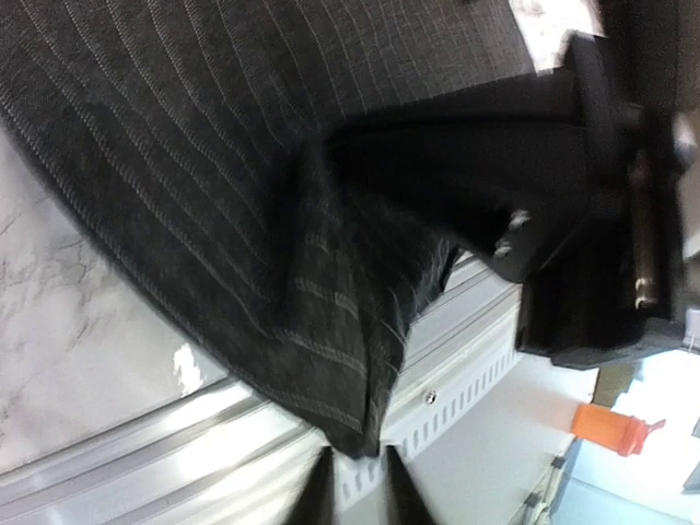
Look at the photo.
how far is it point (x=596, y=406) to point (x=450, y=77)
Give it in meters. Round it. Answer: about 0.74 m
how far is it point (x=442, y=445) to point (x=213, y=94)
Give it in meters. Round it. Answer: about 0.28 m
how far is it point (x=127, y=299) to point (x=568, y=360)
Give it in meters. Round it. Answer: about 0.15 m
